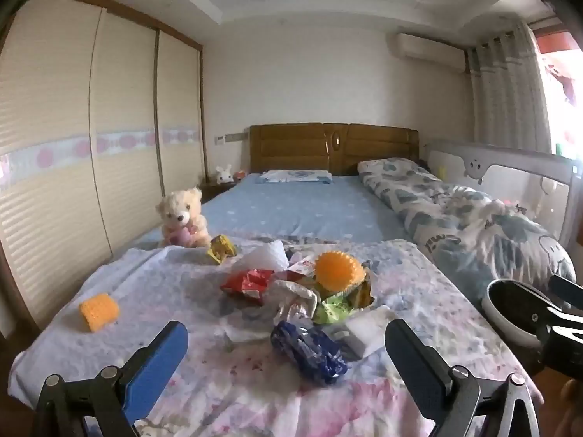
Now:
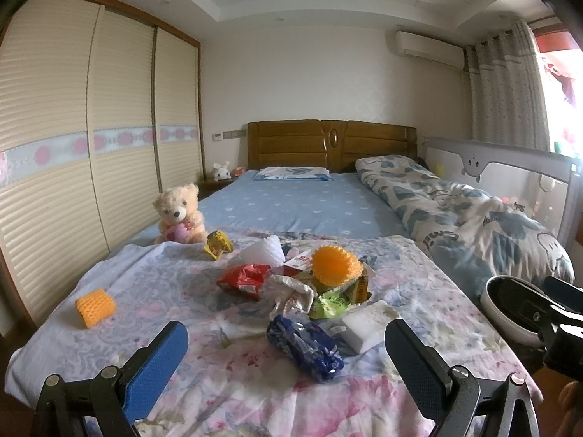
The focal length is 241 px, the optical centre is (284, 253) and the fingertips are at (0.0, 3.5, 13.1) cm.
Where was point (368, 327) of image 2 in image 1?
[371, 332]
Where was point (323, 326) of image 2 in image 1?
[327, 331]
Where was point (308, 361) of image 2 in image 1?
[311, 366]
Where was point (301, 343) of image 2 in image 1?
[305, 348]
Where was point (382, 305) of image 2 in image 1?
[385, 310]
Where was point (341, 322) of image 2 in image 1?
[344, 326]
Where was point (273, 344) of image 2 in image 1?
[277, 348]
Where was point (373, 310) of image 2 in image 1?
[375, 315]
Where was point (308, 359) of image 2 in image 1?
[312, 364]
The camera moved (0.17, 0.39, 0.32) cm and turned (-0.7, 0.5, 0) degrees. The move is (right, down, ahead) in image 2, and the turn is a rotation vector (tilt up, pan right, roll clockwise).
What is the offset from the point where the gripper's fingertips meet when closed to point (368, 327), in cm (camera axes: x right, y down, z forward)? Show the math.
Same point in image 1: (371, 332)
Lens distortion: small
Without the rotation = (371, 332) rotated by (0.7, -0.5, 0) degrees = (368, 329)
Shift in y = 329 - 327 = 2 px, too small to triangulate
Estimated depth ≈ 28.1 cm
Right of the camera ≈ 10.6 cm
Down from the camera ≈ 9.4 cm
Offset = (right, down, depth) - fingertips = (10.6, 9.4, 28.1) - (0.0, 3.5, 13.1) = (10.6, 5.9, 15.0) cm
Between the fingers? no
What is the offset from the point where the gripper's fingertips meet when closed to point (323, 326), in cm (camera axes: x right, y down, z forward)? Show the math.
Same point in image 1: (327, 331)
Lens distortion: small
Without the rotation = (327, 331) rotated by (0.7, -0.5, 0) degrees = (325, 328)
Shift in x = 325 - 323 = 2 px, too small to triangulate
Estimated depth ≈ 31.4 cm
Right of the camera ≈ 5.4 cm
Down from the camera ≈ 10.0 cm
Offset = (right, down, depth) - fingertips = (5.4, 10.0, 31.4) - (0.0, 3.5, 13.1) = (5.4, 6.5, 18.3) cm
Between the fingers? no
